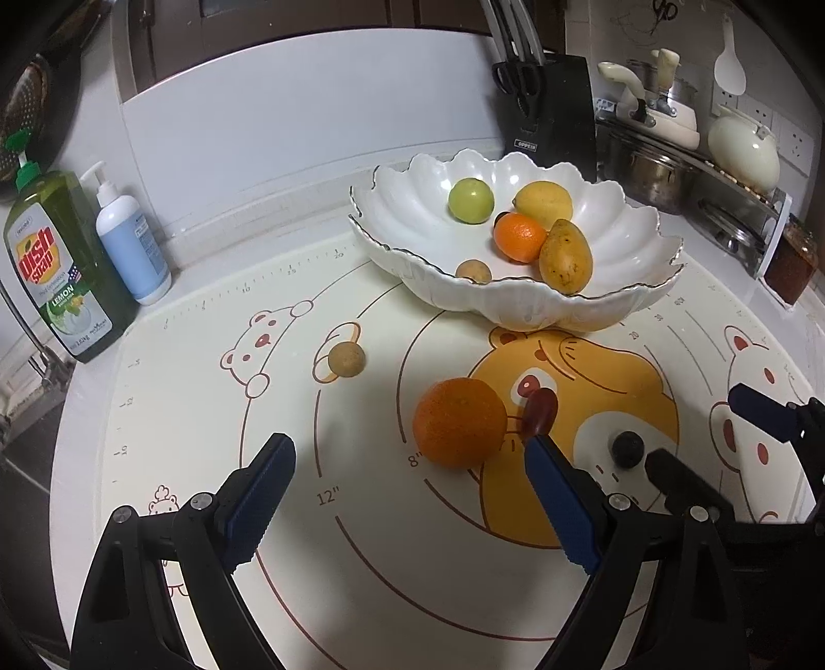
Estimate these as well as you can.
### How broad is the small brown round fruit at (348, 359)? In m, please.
0.023 m

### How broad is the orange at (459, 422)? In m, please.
0.045 m

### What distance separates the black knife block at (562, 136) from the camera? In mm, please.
336 mm

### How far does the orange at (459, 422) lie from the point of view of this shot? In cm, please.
13.9 cm

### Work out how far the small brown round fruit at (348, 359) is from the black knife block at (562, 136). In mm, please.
428 mm

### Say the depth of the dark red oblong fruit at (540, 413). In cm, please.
15.6 cm

